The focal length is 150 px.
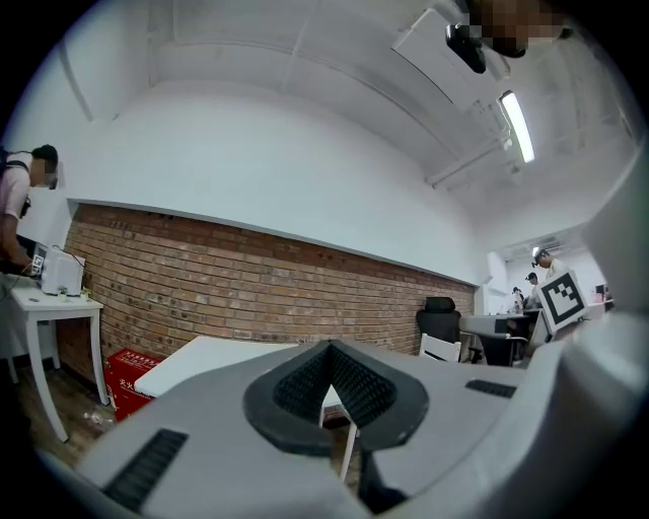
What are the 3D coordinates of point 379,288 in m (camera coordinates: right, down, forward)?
(0.455, 0.235, 1.253)

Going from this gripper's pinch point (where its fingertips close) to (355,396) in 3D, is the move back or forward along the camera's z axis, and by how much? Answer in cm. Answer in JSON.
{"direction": "back", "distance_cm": 3.8}

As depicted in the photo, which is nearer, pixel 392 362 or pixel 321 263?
pixel 392 362

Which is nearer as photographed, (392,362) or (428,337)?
(392,362)

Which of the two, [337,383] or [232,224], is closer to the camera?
[337,383]

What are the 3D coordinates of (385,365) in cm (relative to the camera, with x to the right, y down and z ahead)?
(3.1, 5.5, 6.8)

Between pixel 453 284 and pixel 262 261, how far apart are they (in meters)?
2.487

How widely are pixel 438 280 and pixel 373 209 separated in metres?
1.310

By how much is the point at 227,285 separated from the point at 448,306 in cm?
196.2

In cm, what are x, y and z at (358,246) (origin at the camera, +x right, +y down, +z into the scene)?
(23.0, -10.1, 107.7)

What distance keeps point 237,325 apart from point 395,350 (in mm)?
1299

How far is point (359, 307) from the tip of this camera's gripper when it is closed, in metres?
1.101

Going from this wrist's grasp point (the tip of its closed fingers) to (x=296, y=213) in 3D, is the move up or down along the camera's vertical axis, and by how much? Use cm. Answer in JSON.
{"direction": "up", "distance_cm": 35.5}

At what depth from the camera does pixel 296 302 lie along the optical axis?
95.9 cm

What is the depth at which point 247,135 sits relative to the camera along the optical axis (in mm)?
880

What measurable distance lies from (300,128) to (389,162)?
41.38 inches

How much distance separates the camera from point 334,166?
1.144m

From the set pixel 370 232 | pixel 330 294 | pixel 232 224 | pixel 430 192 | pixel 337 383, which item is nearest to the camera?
pixel 337 383

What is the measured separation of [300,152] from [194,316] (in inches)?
52.91

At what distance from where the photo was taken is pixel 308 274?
103.2 centimetres

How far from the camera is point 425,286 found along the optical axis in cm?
153.1

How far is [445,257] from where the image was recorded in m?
1.610

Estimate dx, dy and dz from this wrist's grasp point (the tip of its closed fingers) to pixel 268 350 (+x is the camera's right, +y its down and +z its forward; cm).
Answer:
(-31.9, 42.5, 61.0)

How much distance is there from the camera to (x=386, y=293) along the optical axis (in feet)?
4.182

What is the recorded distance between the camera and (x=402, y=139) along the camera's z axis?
61.90 inches

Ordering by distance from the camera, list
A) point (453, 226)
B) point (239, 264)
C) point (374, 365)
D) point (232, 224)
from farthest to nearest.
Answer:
point (453, 226) → point (239, 264) → point (232, 224) → point (374, 365)

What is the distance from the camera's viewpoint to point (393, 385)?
51mm
